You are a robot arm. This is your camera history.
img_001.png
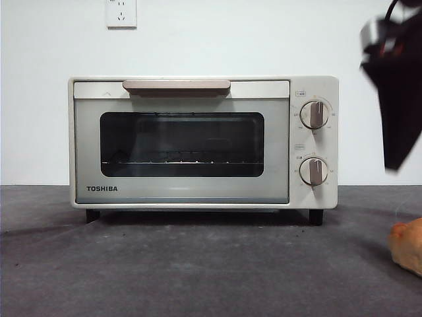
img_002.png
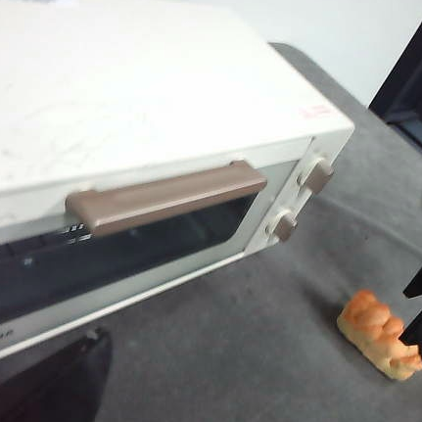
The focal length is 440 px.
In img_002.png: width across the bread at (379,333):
5.7 cm
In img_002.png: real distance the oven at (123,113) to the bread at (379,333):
34.7 cm
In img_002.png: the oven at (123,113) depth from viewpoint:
28.2 cm
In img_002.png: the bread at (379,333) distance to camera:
48.3 cm
